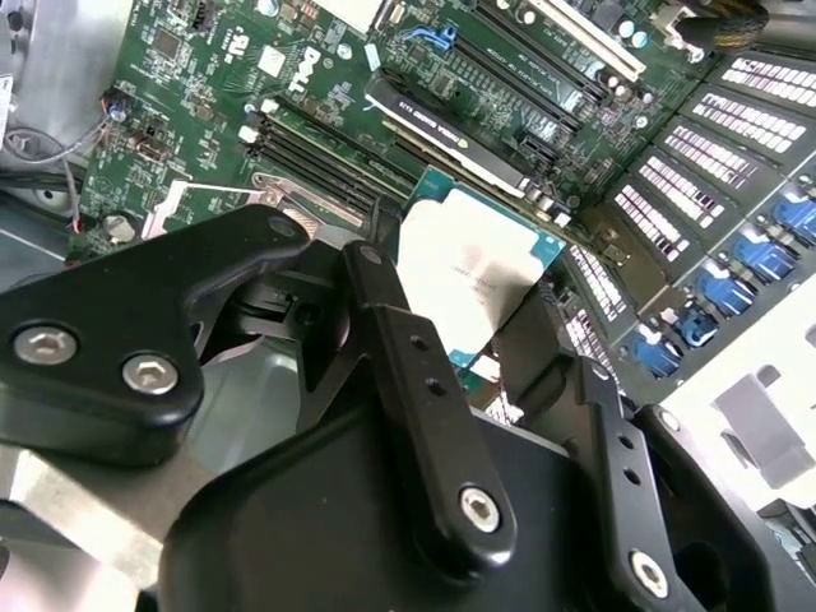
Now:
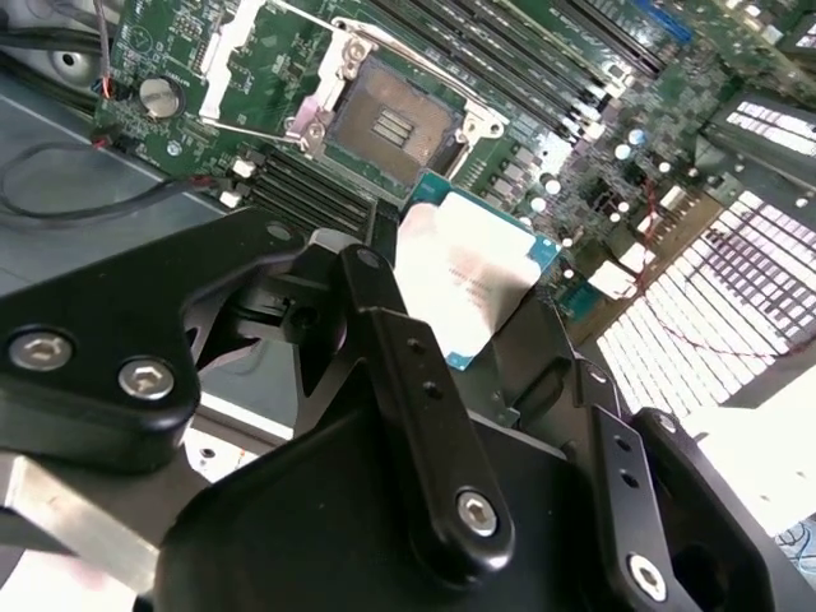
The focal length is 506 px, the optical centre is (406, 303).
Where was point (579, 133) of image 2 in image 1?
hidden
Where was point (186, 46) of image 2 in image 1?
[139, 191]
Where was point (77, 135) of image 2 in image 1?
[56, 255]
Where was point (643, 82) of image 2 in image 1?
hidden
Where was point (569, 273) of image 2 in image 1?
hidden
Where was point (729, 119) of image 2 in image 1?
[571, 249]
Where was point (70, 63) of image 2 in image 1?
[50, 197]
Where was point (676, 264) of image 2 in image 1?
hidden
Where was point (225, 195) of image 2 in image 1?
hidden
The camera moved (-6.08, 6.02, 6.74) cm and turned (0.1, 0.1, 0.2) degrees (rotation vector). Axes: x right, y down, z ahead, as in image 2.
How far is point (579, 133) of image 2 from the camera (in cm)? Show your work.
In image 1: hidden, so can't triangulate
Estimated depth ≈ 26.9 cm
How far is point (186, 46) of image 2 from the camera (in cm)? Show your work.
In image 1: (139, 191)
Lens distortion: small
Corrected for the turn = (139, 191) rotated by (-0.1, -0.1, -0.2) degrees = (138, 193)
Disparity in y = 193 - 46 = 147 px
Pixels from centre = 193 - 303 = -110 px
Depth = (focal length * move down - pixels from centre * move ahead) / disparity = (506 * 6.02 - (-110) * 6.74) / 147 = (3046.12 - (-741.4)) / 147 = 3787.52 / 147 = 25.8 cm
